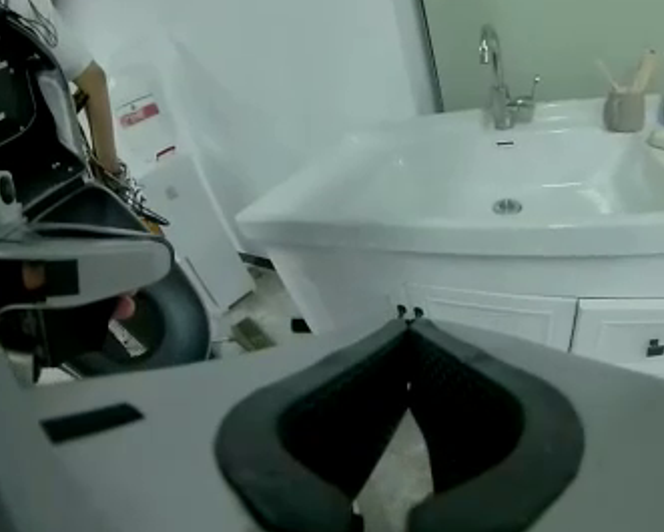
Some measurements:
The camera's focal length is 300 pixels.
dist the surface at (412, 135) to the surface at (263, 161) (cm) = 75.6
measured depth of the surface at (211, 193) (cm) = 175.6
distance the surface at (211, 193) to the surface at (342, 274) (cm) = 140.8
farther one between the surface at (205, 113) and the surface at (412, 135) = surface at (205, 113)
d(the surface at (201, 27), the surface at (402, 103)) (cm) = 97.7
